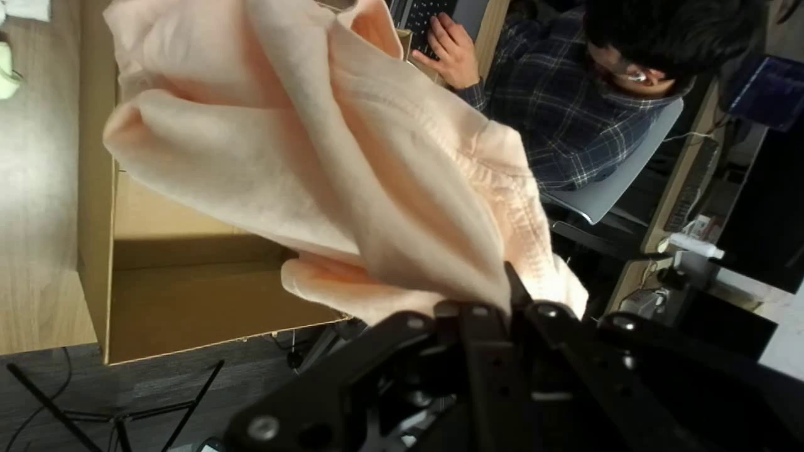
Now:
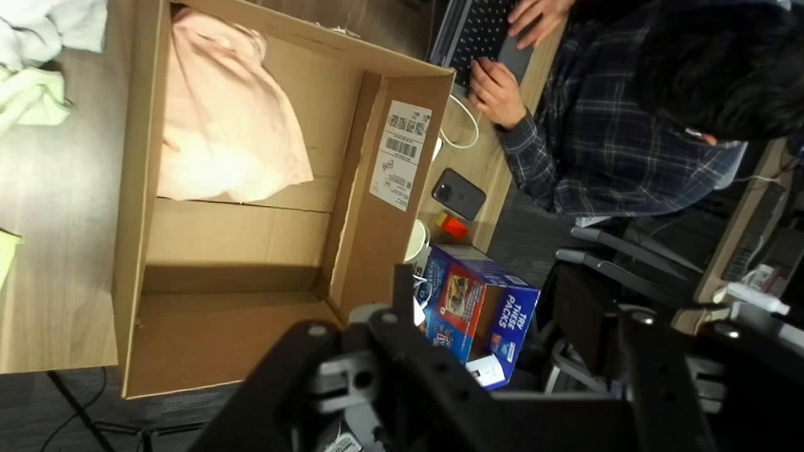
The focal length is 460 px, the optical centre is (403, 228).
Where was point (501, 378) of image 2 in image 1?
hidden
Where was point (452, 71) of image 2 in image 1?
[408, 33]
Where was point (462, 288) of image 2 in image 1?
hidden
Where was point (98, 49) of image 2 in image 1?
[45, 17]
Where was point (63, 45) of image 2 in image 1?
[6, 14]
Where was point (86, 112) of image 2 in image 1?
[37, 84]
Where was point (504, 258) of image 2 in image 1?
hidden
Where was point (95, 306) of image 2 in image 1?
[61, 284]
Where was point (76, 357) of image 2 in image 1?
[46, 337]
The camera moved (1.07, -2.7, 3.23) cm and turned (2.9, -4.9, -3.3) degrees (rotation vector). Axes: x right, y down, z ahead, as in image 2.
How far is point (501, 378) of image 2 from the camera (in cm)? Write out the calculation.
Match in image 1: hidden, so can't triangulate
Depth by eye ~ 106.1 cm
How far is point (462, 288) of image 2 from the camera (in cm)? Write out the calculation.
Match in image 1: hidden, so can't triangulate
Depth by eye ~ 94.7 cm
